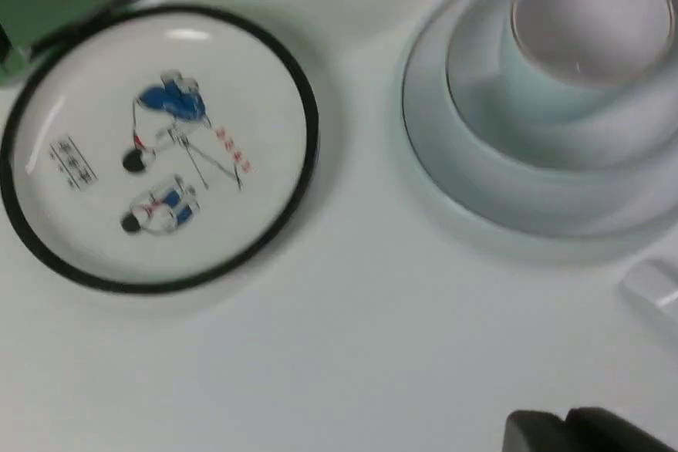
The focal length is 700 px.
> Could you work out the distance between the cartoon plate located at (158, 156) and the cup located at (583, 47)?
0.236 m
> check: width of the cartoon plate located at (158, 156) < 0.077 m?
nope
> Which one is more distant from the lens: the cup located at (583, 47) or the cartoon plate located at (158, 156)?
the cartoon plate
